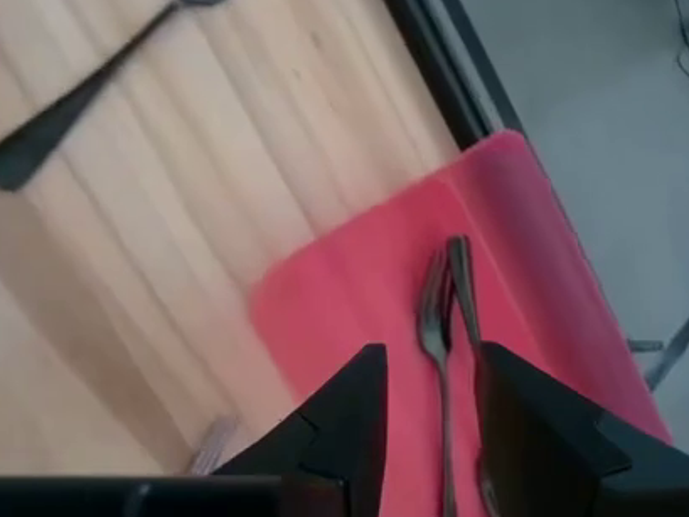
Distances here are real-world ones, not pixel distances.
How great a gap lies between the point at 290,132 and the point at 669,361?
1903 millimetres

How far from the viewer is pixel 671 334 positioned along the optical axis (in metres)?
1.81

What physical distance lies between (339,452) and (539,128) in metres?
1.76

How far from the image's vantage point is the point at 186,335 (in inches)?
10.85

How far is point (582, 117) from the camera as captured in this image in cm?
175.8

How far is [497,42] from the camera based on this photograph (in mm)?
1627

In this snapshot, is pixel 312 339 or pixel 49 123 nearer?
pixel 49 123

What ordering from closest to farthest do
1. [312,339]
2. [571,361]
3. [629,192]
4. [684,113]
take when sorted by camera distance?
[312,339] → [571,361] → [629,192] → [684,113]

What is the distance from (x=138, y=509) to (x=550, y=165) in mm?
1769

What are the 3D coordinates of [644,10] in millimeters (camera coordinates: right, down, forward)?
(1163, -959, 2037)

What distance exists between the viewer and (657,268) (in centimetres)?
183.1

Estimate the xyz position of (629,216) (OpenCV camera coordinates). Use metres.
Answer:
(0.976, -0.145, 1.799)

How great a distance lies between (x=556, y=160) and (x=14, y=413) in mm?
1681

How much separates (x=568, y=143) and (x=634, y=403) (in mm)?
1530

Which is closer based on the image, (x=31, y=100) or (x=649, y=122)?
(x=31, y=100)

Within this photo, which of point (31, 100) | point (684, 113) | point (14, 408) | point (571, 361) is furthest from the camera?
point (684, 113)

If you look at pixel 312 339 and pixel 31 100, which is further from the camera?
pixel 312 339

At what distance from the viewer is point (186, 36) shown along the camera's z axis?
0.30 m

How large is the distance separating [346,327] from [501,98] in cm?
145.7

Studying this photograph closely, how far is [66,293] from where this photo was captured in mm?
255

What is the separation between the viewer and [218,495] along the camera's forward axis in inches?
1.39

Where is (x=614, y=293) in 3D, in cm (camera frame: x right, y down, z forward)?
(87.3, 11.4, 170.0)

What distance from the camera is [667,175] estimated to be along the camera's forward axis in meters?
1.94
